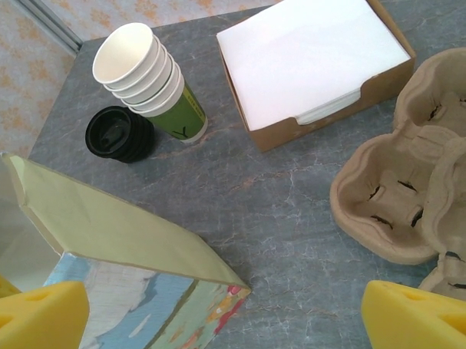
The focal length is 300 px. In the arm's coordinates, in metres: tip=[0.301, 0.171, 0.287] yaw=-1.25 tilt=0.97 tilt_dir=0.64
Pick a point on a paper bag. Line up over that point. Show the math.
Paper bag: pixel (163, 293)
Spot straight below the gripper: (331, 315)
Offset right in the picture: about -0.090 m
Offset up in the picture: about 0.011 m
Picture right, in the arm's axes = (cos(yaw), sin(yaw)) = (cos(-1.25), sin(-1.25)) = (0.315, -0.949)
Picture up, in the arm's axes = (-sin(yaw), cos(yaw)) = (0.949, 0.315)
Move = offset right * picture right + offset up * picture up = -0.090 * (0.315, -0.949) + 0.011 * (0.949, 0.315) = (-0.018, 0.089) m
New position = tip + move = (0.301, 0.171) + (-0.018, 0.089) = (0.283, 0.260) m
Length of the move = sqrt((-0.018)^2 + 0.089^2) = 0.091 m
Lined up to begin with (within 0.02 m)? 0.091 >= 0.02, so no
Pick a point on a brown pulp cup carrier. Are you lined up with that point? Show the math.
Brown pulp cup carrier: pixel (398, 193)
Spot straight below the gripper: (331, 315)
Offset right in the picture: about 0.087 m
Offset up in the picture: about 0.111 m
Picture right, in the arm's axes = (cos(yaw), sin(yaw)) = (cos(-1.25), sin(-1.25)) = (0.315, -0.949)
Picture up, in the arm's axes = (-sin(yaw), cos(yaw)) = (0.949, 0.315)
Move = offset right * picture right + offset up * picture up = 0.087 * (0.315, -0.949) + 0.111 * (0.949, 0.315) = (0.133, -0.048) m
New position = tip + move = (0.301, 0.171) + (0.133, -0.048) = (0.434, 0.123) m
Length of the move = sqrt(0.133^2 + (-0.048)^2) = 0.141 m
Lined up (within 0.02 m)? 0.141 >= 0.02, so no
